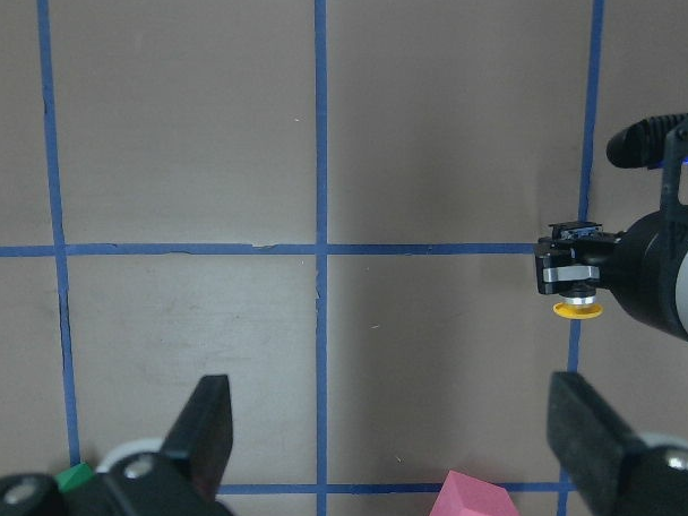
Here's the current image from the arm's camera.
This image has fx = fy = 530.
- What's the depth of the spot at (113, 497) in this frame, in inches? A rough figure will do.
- Approx. 4 in
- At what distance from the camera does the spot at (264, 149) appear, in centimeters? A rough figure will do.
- Approx. 47 cm
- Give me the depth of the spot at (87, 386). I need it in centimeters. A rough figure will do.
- Approx. 51 cm
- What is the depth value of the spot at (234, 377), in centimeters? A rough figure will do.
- Approx. 50 cm
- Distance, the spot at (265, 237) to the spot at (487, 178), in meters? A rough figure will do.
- Approx. 0.21 m
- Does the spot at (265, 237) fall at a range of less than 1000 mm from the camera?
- Yes
